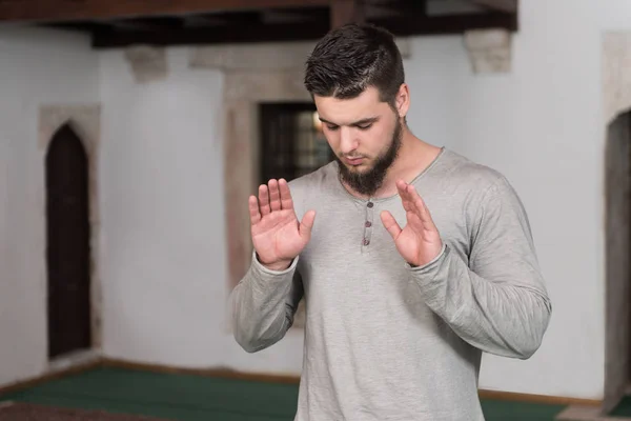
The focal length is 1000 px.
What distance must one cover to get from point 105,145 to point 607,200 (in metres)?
4.51

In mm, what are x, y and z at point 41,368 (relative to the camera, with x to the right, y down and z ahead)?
(-2337, 1350, 8516)

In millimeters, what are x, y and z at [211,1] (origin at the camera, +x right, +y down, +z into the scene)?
(-671, -1352, 6465)

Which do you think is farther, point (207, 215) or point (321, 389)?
point (207, 215)

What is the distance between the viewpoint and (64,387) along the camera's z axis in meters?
8.34

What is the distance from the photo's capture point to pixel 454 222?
81.7 inches

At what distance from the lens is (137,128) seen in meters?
8.98

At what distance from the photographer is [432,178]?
2.14m

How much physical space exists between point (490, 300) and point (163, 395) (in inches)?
253

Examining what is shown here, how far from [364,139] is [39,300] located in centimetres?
696

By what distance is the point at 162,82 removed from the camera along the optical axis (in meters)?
8.84

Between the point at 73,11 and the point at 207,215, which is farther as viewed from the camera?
the point at 207,215

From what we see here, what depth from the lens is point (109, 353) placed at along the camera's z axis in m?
9.24

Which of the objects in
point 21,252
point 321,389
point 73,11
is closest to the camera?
point 321,389

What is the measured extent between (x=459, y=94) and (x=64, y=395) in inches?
155

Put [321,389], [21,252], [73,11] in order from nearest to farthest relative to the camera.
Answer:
1. [321,389]
2. [73,11]
3. [21,252]

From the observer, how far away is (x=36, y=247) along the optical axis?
8.50 meters

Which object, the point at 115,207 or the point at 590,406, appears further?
the point at 115,207

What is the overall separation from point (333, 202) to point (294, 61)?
20.3 feet

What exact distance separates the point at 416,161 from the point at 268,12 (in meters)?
6.02

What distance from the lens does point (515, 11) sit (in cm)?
726

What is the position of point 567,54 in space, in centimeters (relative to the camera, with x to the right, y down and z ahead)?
(182, -113, 720)

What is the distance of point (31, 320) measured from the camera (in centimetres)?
842
